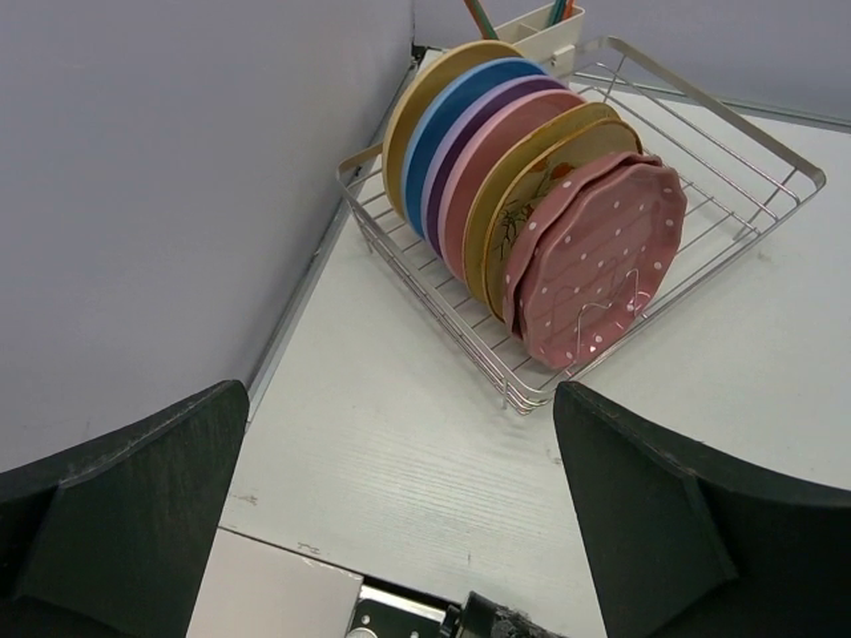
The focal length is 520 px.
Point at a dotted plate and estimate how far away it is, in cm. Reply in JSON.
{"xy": [605, 254], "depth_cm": 43.7}
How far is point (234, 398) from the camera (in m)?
0.140
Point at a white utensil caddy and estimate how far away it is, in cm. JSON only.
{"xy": [539, 20], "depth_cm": 59.6}
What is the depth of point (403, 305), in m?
0.558
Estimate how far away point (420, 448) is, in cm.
48.1
